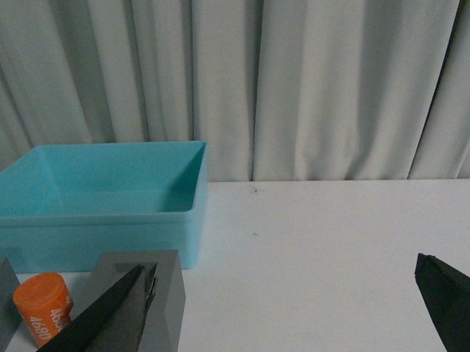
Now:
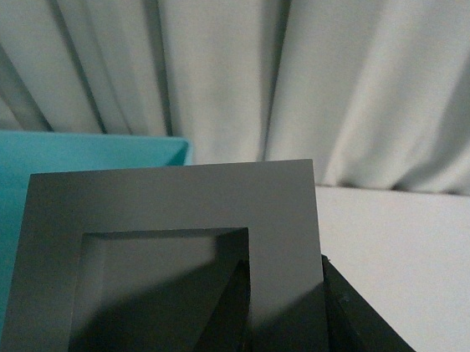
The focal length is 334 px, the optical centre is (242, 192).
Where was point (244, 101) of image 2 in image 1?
[238, 117]
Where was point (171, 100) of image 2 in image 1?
[195, 118]
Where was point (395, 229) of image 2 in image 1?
[347, 197]
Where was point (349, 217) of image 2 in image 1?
[314, 194]
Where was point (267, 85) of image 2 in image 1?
[250, 105]
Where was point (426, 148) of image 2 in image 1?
[355, 145]
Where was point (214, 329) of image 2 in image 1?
on the gripper
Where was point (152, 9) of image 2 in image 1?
[188, 64]
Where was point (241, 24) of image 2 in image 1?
[234, 70]
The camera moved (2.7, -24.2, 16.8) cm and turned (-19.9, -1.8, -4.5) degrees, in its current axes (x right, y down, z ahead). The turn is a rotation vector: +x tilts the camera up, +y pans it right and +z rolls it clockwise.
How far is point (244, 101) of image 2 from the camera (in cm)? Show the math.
In image 1: (238, 117)
Lens distortion: small
With the camera's turn undone = (238, 117) rotated by (19.9, 1.8, 4.5) degrees = (261, -21)
Disparity in y = -21 - 101 = -122 px
Pixels from centre = -21 - 192 = -213 px
Depth = (focal length × move down - pixels from centre × move ahead) / disparity = (334 × (-24.2) - (-213) × 16.8) / (-122) = (-8082.8 - (-3578.4)) / (-122) = -4504.4 / (-122) = 36.9 cm
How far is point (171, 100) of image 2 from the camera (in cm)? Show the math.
In image 1: (195, 118)
Lens distortion: small
With the camera's turn undone = (195, 118) rotated by (19.9, 1.8, 4.5) degrees = (211, -23)
Disparity in y = -23 - 100 = -123 px
Pixels from centre = -23 - 192 = -215 px
Depth = (focal length × move down - pixels from centre × move ahead) / disparity = (334 × (-24.2) - (-215) × 16.8) / (-123) = (-8082.8 - (-3612)) / (-123) = -4470.8 / (-123) = 36.3 cm
